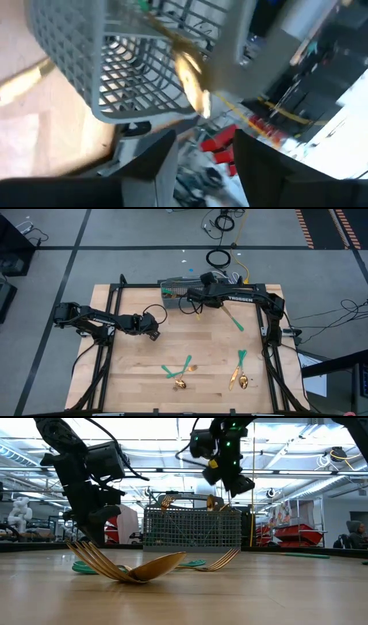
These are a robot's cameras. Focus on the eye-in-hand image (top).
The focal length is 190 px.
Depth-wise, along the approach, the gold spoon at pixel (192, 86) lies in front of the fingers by 57 millimeters.
